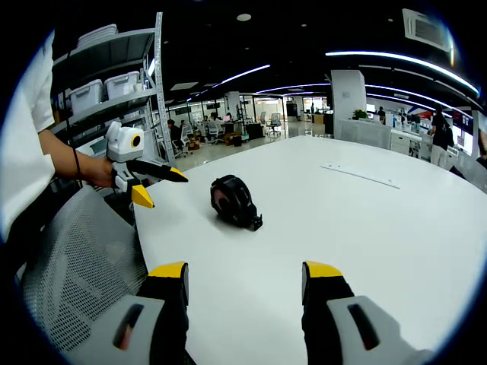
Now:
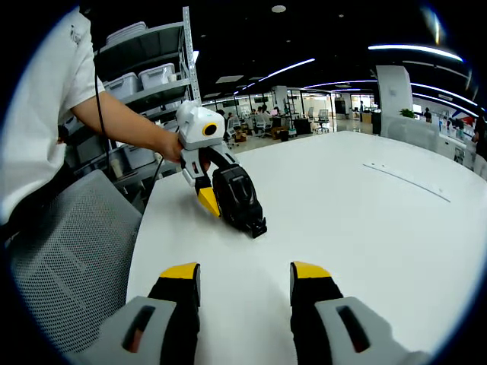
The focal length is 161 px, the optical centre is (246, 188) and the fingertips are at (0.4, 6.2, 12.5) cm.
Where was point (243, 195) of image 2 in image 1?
[245, 198]
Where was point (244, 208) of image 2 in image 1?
[243, 209]
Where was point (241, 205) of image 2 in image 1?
[242, 207]
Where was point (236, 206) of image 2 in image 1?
[238, 208]
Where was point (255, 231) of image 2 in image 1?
[255, 225]
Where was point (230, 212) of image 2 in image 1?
[233, 213]
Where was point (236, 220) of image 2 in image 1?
[239, 219]
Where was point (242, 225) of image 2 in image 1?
[244, 222]
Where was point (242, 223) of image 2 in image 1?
[244, 221]
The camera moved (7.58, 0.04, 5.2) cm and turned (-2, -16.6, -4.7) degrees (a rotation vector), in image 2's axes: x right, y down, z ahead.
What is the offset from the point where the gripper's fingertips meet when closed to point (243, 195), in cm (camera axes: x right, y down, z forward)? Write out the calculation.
Same point in image 1: (245, 198)
Lens distortion: small
With the camera's turn undone = (245, 198) rotated by (2, 16.6, 4.7) degrees = (292, 194)
Disparity in x = 292 - 243 = 49 px
Pixels from centre = 292 - 246 = 46 px
Depth = (focal length * move right - pixels from centre * move ahead) / disparity = (161 * 7.58 - 46 * 5.2) / 49 = (1220.38 - 239.2) / 49 = 981.18 / 49 = 20.0 cm
Right of the camera = (x - centre x) * depth / focal length = (243 - 246) * 20.0 / 161 = -0.4 cm
Down from the camera = (y - centre y) * depth / focal length = (195 - 188) * 20.0 / 161 = 0.9 cm
Offset = (right, down, depth) - fingertips = (-0.4, 0.9, 20.0) - (0.4, 6.2, 12.5) = (-0.8, -5.3, 7.5) cm
Between the fingers? no
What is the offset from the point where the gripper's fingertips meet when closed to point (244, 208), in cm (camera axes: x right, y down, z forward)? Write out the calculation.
Same point in image 1: (243, 209)
Lens distortion: small
With the camera's turn undone = (243, 209) rotated by (2, 16.6, 4.7) degrees = (289, 206)
Disparity in x = 289 - 244 = 45 px
Pixels from centre = 289 - 246 = 43 px
Depth = (focal length * move right - pixels from centre * move ahead) / disparity = (161 * 7.58 - 43 * 5.2) / 45 = (1220.38 - 223.6) / 45 = 996.78 / 45 = 22.2 cm
Right of the camera = (x - centre x) * depth / focal length = (244 - 246) * 22.2 / 161 = -0.3 cm
Down from the camera = (y - centre y) * depth / focal length = (208 - 188) * 22.2 / 161 = 2.8 cm
Offset = (right, down, depth) - fingertips = (-0.3, 2.8, 22.2) - (0.4, 6.2, 12.5) = (-0.7, -3.4, 9.7) cm
Between the fingers? no
